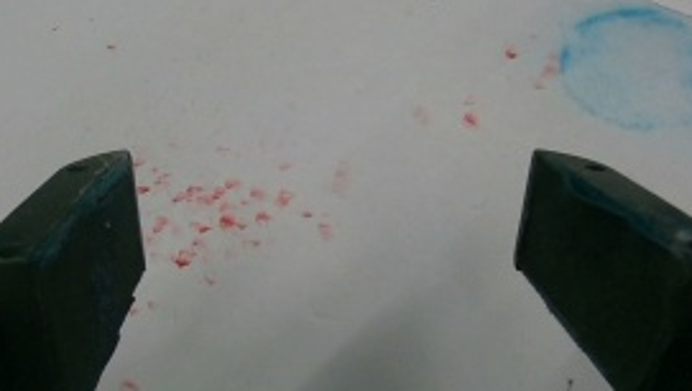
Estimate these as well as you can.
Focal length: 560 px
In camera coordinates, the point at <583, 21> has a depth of 184 mm.
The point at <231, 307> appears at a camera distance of 142 mm.
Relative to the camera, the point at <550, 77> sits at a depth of 173 mm.
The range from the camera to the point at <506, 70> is 177 mm.
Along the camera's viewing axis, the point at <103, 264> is 89 mm out.
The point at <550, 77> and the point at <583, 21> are 27 mm apart.
